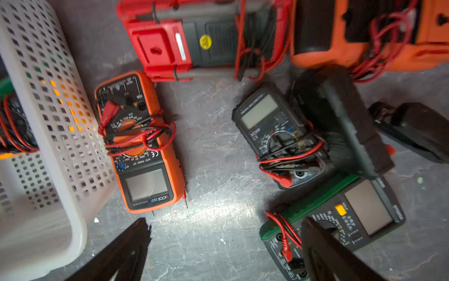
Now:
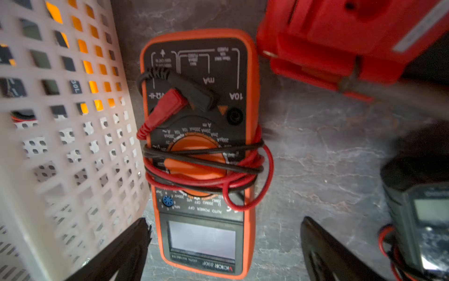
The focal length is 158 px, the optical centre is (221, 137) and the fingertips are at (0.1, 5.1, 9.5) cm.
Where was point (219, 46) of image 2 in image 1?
[127, 78]
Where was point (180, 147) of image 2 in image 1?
[120, 129]
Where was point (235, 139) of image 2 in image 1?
[145, 116]
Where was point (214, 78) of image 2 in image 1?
[128, 92]
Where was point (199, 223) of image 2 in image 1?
[141, 172]
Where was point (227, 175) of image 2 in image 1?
[144, 133]
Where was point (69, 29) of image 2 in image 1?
[61, 90]
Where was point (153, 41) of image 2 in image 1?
[100, 85]
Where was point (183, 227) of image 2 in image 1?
[133, 180]
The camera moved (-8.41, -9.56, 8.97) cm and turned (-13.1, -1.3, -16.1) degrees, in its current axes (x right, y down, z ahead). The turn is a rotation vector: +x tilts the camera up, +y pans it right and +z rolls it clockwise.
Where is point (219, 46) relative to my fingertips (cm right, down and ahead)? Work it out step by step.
Same point in image 1: (127, 78)
Lens distortion: small
Without the rotation = (127, 78) rotated by (13.1, 1.3, 16.1) degrees = (147, 6)
Shift in x = 147 - 219 = -72 px
Pixels from centre = 147 - 221 = -74 px
Depth = (focal length × move right - pixels from centre × move ahead) / shift = (158 × (-8.41) - (-74) × 8.97) / (-72) = (-1328.78 - (-663.78)) / (-72) = -665 / (-72) = 9.2 cm
Right of the camera ≈ -0.1 cm
Down from the camera ≈ -5.0 cm
Offset = (right, down, depth) - fingertips = (-0.1, -5.0, 9.2) - (0.1, 5.1, 9.5) = (-0.2, -10.1, -0.3) cm
Between the fingers? no
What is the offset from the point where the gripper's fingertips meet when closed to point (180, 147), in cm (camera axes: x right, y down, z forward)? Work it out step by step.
Same point in image 1: (120, 129)
Lens distortion: small
Without the rotation = (120, 129) rotated by (13.1, 1.3, 16.1) degrees = (131, 63)
Shift in y = 63 - 147 = -84 px
Pixels from centre = 63 - 137 = -74 px
Depth = (focal length × move down - pixels from centre × move ahead) / shift = (158 × (-9.56) - (-74) × 8.97) / (-84) = (-1510.48 - (-663.78)) / (-84) = -846.7 / (-84) = 10.1 cm
Right of the camera = (x - centre x) × depth / focal length = (180 - 221) × 10.1 / 158 = -2.6 cm
Down from the camera = (y - centre y) × depth / focal length = (147 - 137) × 10.1 / 158 = 0.6 cm
Offset = (right, down, depth) - fingertips = (-2.6, 0.6, 10.1) - (0.1, 5.1, 9.5) = (-2.7, -4.5, 0.6) cm
Between the fingers? no
